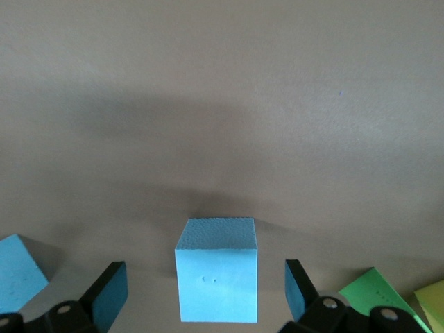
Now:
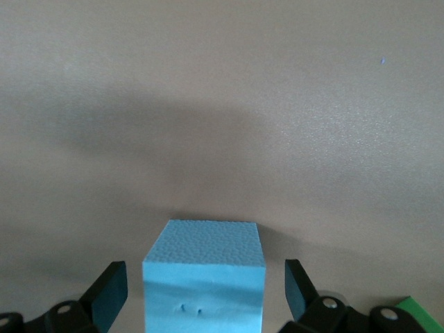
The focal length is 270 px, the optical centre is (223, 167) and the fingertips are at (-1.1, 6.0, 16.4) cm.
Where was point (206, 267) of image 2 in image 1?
[218, 250]
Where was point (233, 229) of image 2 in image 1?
[236, 224]
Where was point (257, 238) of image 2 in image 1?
[253, 230]
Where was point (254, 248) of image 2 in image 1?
[250, 237]
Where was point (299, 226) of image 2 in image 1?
[286, 217]
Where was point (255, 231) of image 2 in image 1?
[252, 224]
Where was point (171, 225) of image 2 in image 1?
[190, 223]
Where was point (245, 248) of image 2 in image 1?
[244, 237]
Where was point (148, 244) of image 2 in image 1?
[175, 237]
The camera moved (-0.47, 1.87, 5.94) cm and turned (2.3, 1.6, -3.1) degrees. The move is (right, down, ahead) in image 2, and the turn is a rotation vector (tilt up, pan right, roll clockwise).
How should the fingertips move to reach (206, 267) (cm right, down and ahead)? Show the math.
In image 1: (218, 250)
Lens distortion: small
With the camera's turn undone = (218, 250) rotated by (-2.3, -1.6, 3.1) degrees = (205, 262)
Shift in y = 262 - 267 = -5 px, too small to triangulate
Depth ~ 12.9 cm
Right of the camera = (x - centre x) * depth / focal length = (206 - 223) * 12.9 / 270 = -0.8 cm
Down from the camera = (y - centre y) * depth / focal length = (267 - 167) * 12.9 / 270 = 4.8 cm
Offset = (right, down, depth) - fingertips = (-0.8, 4.8, 12.9) - (-1.1, 6.0, 16.4) = (0.3, -1.2, -3.5) cm
Between the fingers? maybe
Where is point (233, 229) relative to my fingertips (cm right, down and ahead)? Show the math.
In image 1: (236, 224)
Lens distortion: small
With the camera's turn undone = (236, 224) rotated by (-2.3, -1.6, 3.1) degrees = (225, 236)
Shift in x = 225 - 233 = -8 px, too small to triangulate
Depth ~ 17.1 cm
Right of the camera = (x - centre x) * depth / focal length = (233 - 223) * 17.1 / 270 = 0.6 cm
Down from the camera = (y - centre y) * depth / focal length = (229 - 167) * 17.1 / 270 = 3.9 cm
Offset = (right, down, depth) - fingertips = (0.6, 3.9, 17.1) - (-1.1, 6.0, 16.4) = (1.7, -2.1, 0.7) cm
Between the fingers? no
